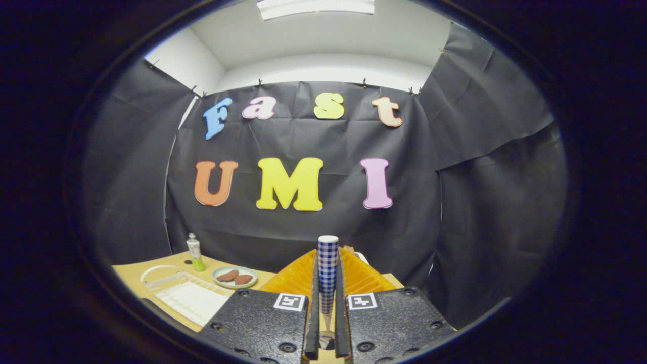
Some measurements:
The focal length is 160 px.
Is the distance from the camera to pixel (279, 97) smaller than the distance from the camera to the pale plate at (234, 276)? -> no
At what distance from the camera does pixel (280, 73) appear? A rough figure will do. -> 40 in
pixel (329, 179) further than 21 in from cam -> yes
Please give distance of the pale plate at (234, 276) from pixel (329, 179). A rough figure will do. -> 29 in
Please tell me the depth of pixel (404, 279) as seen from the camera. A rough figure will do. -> 30 in
